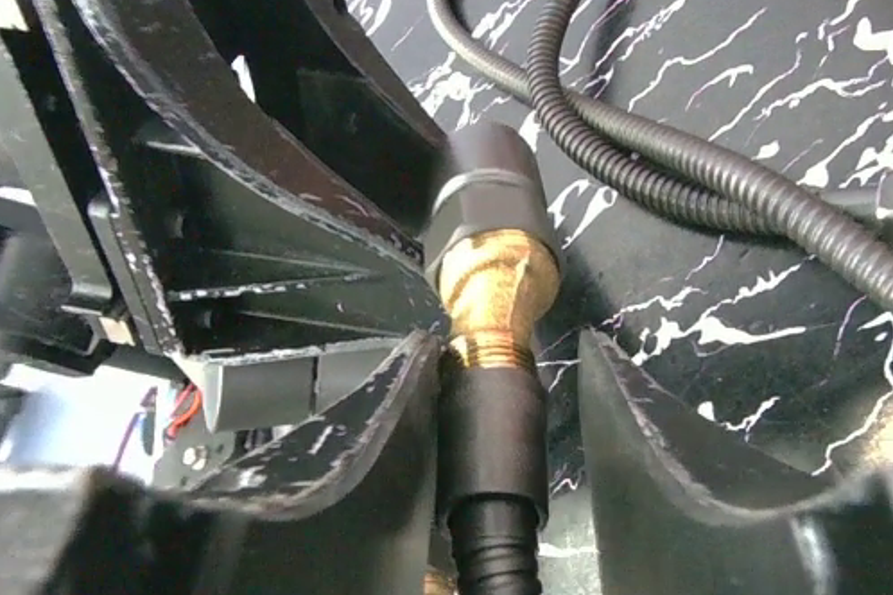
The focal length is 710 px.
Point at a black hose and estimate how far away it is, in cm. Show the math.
Location: (492, 529)
Edges: (460, 593), (538, 581)
Size in pixels = sqrt((538 - 460)**2 + (593 - 581)**2) = 79 px
True size ~ 1.3 cm
Distance = focal length * true size / size in pixels = 710 * 1.3 / 79 = 11.7 cm
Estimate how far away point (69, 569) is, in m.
0.036
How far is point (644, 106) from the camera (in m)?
0.286
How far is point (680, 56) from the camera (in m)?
0.281
